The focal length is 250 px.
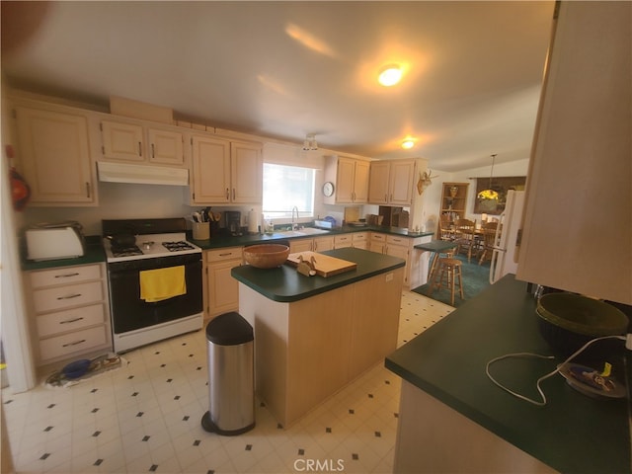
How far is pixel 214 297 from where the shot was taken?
283 cm

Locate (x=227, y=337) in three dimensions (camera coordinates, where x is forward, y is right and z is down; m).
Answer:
(1.53, -0.54, 0.62)

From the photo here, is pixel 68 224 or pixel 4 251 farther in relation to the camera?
pixel 68 224

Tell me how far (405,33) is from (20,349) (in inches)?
140

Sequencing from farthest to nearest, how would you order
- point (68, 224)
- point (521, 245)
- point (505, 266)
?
point (505, 266) → point (68, 224) → point (521, 245)

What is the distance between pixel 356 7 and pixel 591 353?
2078 mm

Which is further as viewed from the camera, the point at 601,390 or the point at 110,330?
the point at 110,330

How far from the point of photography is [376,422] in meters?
1.73

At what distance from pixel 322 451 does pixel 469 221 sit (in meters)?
6.62

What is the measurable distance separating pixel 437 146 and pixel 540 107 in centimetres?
461

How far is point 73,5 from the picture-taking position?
4.52ft

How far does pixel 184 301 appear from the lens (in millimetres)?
2551

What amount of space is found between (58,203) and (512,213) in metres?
4.40

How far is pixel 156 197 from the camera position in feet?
9.52

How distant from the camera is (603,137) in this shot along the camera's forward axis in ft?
1.96

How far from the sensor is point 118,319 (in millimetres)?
2232

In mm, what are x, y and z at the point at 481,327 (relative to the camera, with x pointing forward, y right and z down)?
(1285, 851, 465)

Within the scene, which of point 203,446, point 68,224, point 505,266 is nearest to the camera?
point 203,446

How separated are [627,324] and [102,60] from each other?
132 inches

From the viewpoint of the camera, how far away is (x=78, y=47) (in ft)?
5.49

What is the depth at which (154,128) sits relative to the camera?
2.51 m

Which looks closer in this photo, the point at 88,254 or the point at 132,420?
the point at 132,420

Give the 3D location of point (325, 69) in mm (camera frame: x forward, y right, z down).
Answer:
(2084, 78, -1396)
